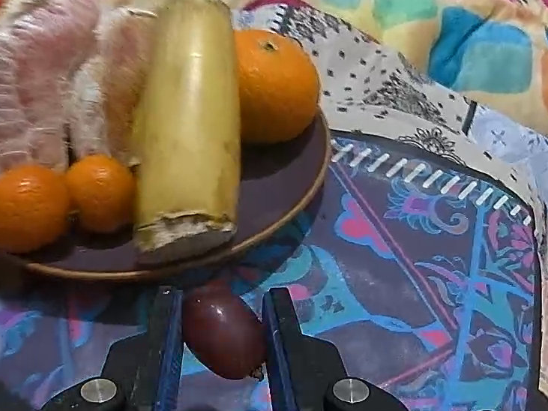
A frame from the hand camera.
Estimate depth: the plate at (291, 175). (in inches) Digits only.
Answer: 8.4
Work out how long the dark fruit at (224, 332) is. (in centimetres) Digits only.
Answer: 2.7
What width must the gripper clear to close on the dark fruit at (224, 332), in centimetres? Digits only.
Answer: 1.9
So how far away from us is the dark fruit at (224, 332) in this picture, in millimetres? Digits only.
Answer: 112
